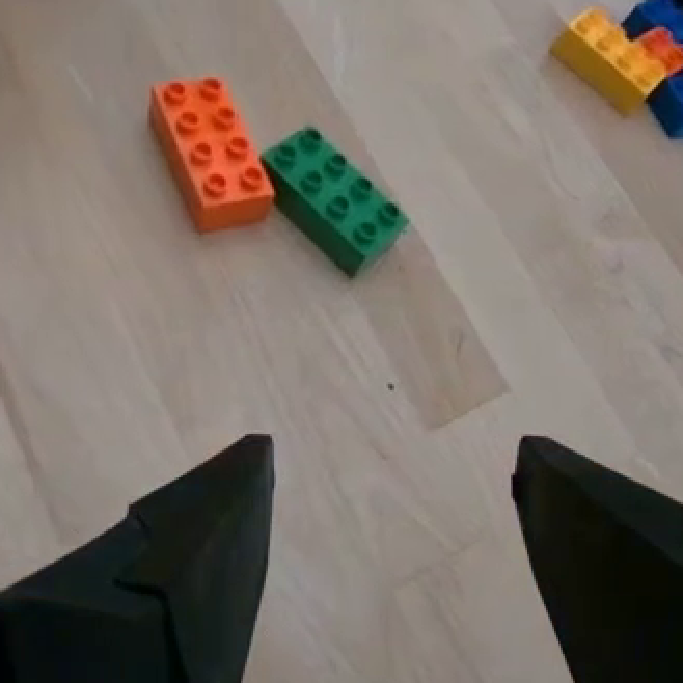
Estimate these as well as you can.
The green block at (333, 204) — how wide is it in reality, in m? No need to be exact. 0.03 meters or so.
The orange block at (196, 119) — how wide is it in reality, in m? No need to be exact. 0.03 meters or so.
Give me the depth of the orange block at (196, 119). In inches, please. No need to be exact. It's 11 inches away.
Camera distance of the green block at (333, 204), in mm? 282 millimeters or so.
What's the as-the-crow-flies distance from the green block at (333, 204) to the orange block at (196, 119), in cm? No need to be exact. They're about 7 centimeters apart.
